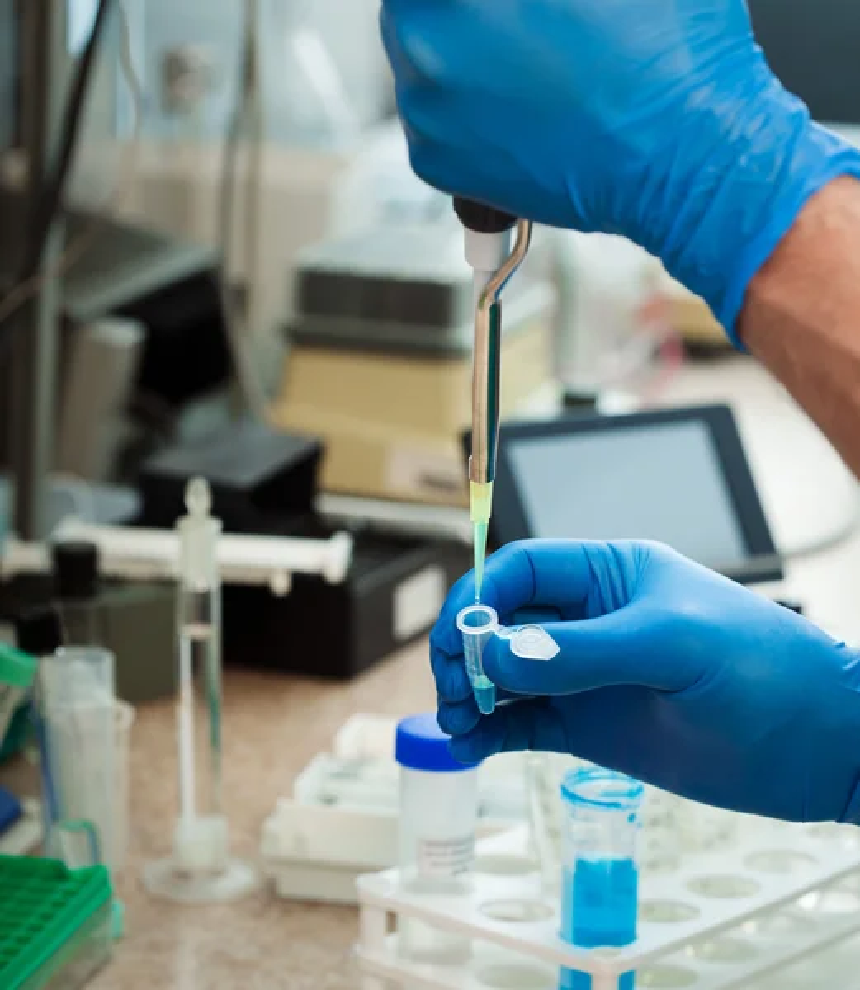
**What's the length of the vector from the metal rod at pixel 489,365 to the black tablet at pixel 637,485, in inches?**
I get 19.6 in.

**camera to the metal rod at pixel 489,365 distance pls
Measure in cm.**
Somewhere near 98.9 cm.

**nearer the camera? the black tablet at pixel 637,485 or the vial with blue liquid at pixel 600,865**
the vial with blue liquid

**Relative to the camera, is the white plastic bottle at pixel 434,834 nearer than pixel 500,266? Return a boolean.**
false

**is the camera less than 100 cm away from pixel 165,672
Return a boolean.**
false

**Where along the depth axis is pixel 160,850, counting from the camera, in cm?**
132.9 cm, roughly.

